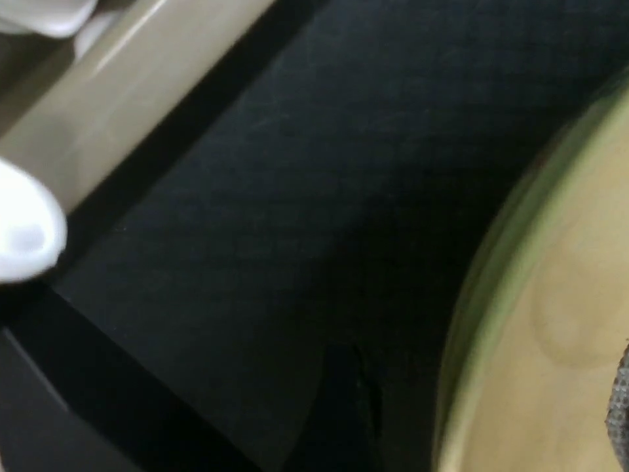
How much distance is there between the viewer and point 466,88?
0.660 feet

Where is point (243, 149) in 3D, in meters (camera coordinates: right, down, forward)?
(-0.022, -0.027, 0.183)

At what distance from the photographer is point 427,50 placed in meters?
0.195

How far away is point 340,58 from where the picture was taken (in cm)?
18.7

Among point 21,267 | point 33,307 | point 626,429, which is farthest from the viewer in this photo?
point 33,307

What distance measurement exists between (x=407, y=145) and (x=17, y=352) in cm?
13.3

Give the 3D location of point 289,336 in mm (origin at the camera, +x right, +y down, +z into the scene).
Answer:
(-9, 34, 200)

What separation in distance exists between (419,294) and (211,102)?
3.79 inches

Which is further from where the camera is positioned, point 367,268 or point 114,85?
point 367,268

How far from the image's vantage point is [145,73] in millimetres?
91

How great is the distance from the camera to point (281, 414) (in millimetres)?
204

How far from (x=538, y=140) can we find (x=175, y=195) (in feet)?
0.410

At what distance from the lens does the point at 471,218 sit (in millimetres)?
209

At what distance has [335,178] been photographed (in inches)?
7.63

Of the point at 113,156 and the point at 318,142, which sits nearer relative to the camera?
the point at 113,156

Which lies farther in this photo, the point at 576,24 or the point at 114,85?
the point at 576,24

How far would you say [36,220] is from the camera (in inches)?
3.19

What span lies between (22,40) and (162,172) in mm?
51

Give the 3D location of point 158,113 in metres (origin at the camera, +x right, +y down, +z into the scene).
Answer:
(-0.025, -0.019, 0.092)

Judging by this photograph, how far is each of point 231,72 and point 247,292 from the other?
6.9 centimetres

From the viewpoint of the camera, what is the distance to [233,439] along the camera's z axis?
0.200 m

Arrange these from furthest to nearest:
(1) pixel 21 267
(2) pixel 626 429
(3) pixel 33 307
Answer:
(3) pixel 33 307 → (2) pixel 626 429 → (1) pixel 21 267

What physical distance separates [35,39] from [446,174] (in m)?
0.132
